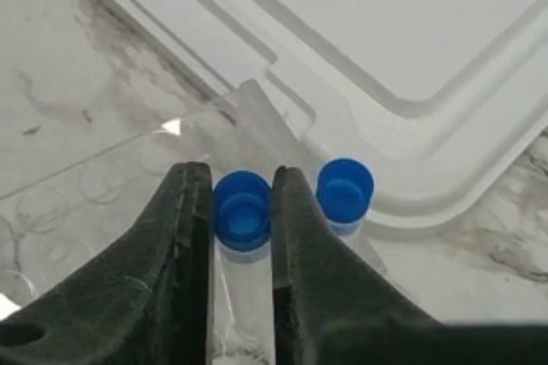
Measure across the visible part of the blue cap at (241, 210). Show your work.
Actual size ≈ 1.5 cm
Endpoints: (241, 171), (241, 251)
Size in the image = 251 - 171 = 80 px
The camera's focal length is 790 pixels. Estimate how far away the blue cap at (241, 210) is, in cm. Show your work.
Distance = focal length × actual size / size in the image = 790 × 1.5 / 80 = 14.8 cm
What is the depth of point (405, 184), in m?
0.257
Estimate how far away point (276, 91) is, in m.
0.277
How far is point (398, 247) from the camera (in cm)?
26.1
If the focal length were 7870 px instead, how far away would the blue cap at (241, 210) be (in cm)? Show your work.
Distance = focal length × actual size / size in the image = 7870 × 1.5 / 80 = 147.6 cm
